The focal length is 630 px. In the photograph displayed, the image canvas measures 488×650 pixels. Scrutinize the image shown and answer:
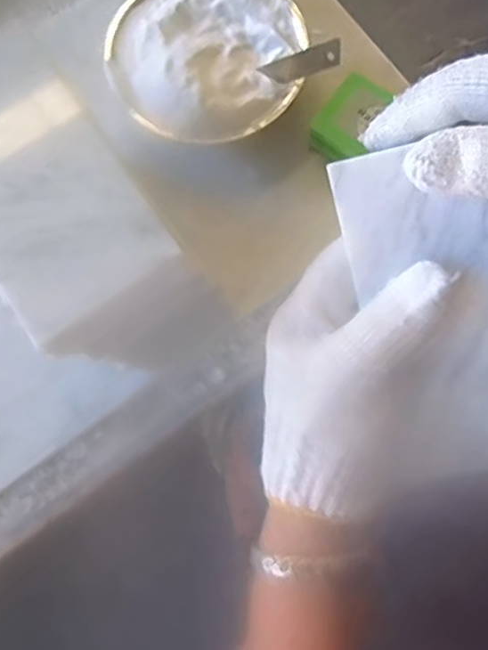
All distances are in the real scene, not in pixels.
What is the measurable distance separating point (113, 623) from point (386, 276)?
1.013 metres

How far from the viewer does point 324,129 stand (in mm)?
452

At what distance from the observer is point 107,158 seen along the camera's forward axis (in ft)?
0.986

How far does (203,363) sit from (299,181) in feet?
0.500

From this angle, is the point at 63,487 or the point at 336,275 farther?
the point at 63,487

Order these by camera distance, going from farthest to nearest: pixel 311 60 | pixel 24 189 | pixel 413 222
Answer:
pixel 311 60, pixel 24 189, pixel 413 222

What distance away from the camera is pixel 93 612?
3.650 feet

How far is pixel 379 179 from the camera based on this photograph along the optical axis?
10.59 inches

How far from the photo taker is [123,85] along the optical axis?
0.459 m

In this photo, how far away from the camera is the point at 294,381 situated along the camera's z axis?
28.0cm

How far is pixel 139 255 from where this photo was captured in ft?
0.951

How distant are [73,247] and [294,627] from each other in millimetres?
196

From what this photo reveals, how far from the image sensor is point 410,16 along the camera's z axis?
5.227ft

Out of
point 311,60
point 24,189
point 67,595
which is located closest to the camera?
point 24,189

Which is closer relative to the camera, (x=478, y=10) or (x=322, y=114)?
(x=322, y=114)

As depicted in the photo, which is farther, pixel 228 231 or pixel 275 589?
pixel 228 231

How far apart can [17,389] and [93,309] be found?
0.205 m

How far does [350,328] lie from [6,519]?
1.022ft

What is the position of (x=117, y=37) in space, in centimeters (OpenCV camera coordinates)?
(-9.4, -21.5, 46.5)

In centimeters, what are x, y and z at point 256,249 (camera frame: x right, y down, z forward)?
(1.0, -5.7, 47.0)

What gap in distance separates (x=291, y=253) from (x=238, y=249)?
40mm

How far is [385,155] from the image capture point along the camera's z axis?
0.878ft

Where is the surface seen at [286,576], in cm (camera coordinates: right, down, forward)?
(1.9, 11.0, 28.7)
